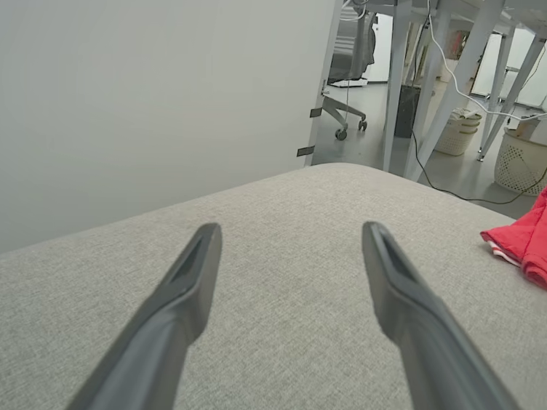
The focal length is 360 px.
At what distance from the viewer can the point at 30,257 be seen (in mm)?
276

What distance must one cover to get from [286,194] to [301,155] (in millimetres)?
452

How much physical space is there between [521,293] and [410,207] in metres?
0.168

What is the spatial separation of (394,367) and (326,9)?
0.724 meters

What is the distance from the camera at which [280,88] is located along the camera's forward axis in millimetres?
734

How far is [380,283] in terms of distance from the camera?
86mm

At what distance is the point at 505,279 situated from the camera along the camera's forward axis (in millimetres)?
329

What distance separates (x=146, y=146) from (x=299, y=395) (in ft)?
1.584

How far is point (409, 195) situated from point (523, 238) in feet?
0.525

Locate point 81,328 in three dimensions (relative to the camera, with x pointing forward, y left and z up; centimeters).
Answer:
(20.7, 11.4, -7.3)

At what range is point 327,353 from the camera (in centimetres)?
21.5

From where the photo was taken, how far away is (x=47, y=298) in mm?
229

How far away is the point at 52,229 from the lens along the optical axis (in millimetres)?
514

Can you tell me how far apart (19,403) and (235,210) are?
0.255 meters

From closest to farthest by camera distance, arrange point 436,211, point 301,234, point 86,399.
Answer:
1. point 86,399
2. point 301,234
3. point 436,211

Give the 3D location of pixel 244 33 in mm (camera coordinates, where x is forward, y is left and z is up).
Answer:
(616, 50, 299)

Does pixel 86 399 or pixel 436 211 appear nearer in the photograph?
pixel 86 399

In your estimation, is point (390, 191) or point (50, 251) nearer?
point (50, 251)

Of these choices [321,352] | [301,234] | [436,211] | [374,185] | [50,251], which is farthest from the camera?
[374,185]

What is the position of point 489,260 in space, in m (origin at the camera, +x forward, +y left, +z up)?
(0.355, -0.220, -0.056)

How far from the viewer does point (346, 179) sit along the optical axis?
0.529 metres

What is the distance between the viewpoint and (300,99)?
2.605 ft

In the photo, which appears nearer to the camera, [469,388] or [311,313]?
[469,388]
